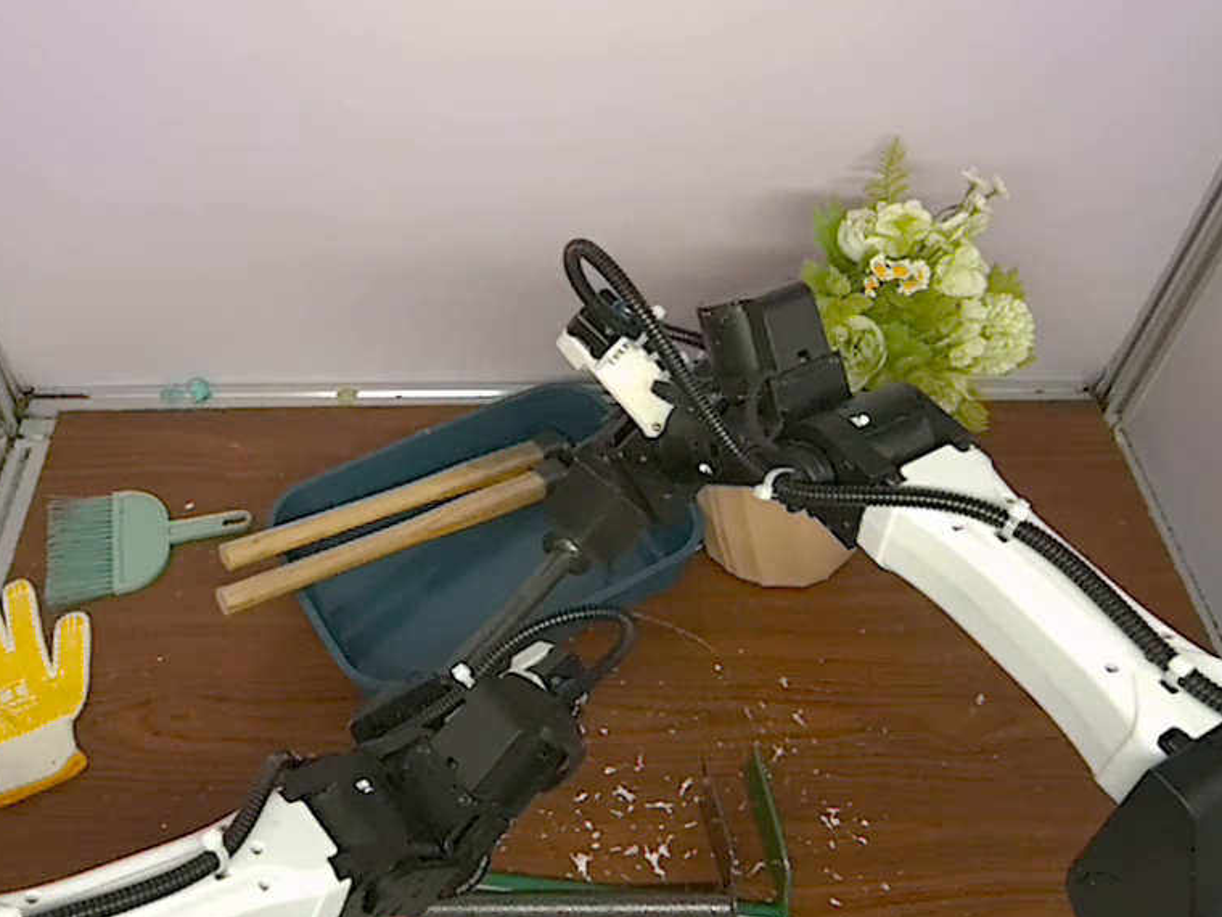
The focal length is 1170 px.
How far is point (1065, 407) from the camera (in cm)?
124.0
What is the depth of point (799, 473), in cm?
60.5
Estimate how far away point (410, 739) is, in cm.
63.7
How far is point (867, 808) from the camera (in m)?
0.94
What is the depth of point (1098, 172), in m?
1.07
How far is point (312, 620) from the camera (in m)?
0.97
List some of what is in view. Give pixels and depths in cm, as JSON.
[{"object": "yellow white work glove", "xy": [13, 707], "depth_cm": 100.4}]
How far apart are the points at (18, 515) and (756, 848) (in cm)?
76.5
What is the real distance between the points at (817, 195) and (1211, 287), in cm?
40.5
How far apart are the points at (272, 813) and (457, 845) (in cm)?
10.9
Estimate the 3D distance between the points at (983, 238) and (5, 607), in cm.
88.9
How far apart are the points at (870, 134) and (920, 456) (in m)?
0.53
